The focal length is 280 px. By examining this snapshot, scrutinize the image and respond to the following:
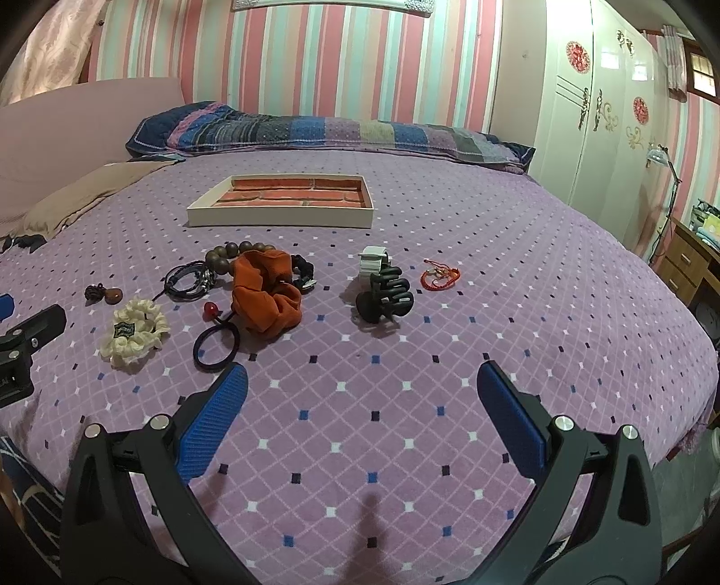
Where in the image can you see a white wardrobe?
(598, 113)

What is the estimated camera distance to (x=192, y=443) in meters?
0.062

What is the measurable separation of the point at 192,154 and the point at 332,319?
1328 millimetres

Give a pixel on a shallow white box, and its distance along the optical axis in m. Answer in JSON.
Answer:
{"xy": [279, 217], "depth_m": 0.434}

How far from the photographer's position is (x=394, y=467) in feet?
0.544

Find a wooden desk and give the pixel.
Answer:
(688,261)

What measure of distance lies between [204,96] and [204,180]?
143.0 cm

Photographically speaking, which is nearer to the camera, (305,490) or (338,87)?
(305,490)

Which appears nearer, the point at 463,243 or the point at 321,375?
the point at 321,375

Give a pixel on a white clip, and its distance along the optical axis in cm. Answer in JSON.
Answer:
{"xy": [373, 263], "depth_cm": 27.2}

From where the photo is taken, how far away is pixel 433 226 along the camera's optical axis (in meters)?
0.503

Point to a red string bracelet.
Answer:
[441,275]

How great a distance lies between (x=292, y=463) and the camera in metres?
0.162

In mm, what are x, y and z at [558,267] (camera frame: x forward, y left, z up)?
(414, -364, 34)

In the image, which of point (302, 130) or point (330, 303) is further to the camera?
point (302, 130)

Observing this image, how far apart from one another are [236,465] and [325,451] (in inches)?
2.60

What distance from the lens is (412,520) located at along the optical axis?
13.6cm

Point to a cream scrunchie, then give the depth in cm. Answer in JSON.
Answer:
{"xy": [132, 335], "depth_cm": 20.4}

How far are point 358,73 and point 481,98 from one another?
0.886m

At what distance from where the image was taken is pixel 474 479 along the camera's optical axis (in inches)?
6.15

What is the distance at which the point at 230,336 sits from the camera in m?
0.238

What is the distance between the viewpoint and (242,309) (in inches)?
8.35

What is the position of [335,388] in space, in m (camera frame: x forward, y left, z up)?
(0.210, 0.019, -0.081)
